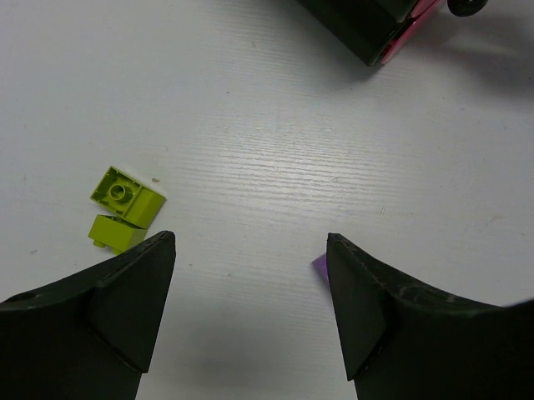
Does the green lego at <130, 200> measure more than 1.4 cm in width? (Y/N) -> Y
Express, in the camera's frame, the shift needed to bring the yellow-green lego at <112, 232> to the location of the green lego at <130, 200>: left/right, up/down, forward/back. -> 0.7 cm to the right / 2.5 cm up / 1.9 cm forward
